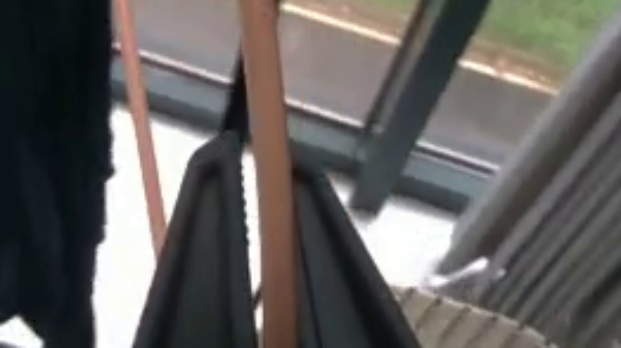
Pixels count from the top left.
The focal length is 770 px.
1. Report the depth value at the spot at pixel <34, 129>. [feet]
Approx. 2 ft.
2. What distance separates the spot at pixel <541, 53> from the camera in feet?
Approx. 4 ft.
3. In this picture, how far from the camera is the spot at pixel <316, 100> in feet?
Approx. 5 ft.
4. Work out how far the spot at pixel <617, 204> is from the camera's viewpoint. [feet]
Approx. 4 ft.
5. Would the spot at pixel <20, 235> be farther from the viewpoint than the spot at pixel <418, 152>? Write 1 for yes and 0 for no.
0
